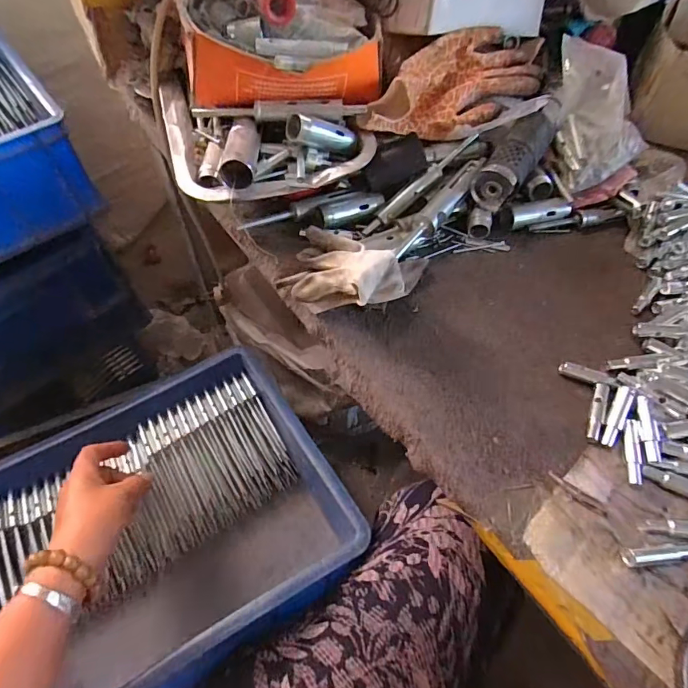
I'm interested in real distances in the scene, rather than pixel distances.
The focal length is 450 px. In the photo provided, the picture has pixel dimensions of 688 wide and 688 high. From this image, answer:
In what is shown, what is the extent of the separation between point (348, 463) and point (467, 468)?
0.61 meters

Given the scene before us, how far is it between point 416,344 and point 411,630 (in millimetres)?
242

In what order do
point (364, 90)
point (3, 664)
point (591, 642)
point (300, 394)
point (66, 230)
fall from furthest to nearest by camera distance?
point (300, 394)
point (66, 230)
point (364, 90)
point (3, 664)
point (591, 642)

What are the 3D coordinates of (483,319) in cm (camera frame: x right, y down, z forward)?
(12.5, -2.2, 40.7)

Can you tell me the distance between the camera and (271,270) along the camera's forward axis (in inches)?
16.54

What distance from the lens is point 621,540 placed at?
309mm

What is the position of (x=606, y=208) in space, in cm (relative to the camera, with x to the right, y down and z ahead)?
(27.5, -14.2, 47.4)

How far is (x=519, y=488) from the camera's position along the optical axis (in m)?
0.33

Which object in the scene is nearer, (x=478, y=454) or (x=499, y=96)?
(x=478, y=454)

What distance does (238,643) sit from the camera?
1.459 ft

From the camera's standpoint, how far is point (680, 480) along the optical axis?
0.33 meters

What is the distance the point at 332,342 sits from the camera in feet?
1.24

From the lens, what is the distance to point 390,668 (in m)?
0.38

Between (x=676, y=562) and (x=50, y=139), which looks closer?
(x=676, y=562)

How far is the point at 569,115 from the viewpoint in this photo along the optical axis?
464mm

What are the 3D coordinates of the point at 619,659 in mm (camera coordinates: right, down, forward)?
(166, 190, 273)

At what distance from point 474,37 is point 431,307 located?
282mm

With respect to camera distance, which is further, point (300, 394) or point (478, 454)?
point (300, 394)

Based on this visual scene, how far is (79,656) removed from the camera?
50.1 centimetres

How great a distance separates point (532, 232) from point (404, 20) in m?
0.25

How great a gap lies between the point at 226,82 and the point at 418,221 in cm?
21.0

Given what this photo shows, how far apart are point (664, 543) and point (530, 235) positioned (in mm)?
294

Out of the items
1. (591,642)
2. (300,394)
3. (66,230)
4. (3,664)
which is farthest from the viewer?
(300,394)
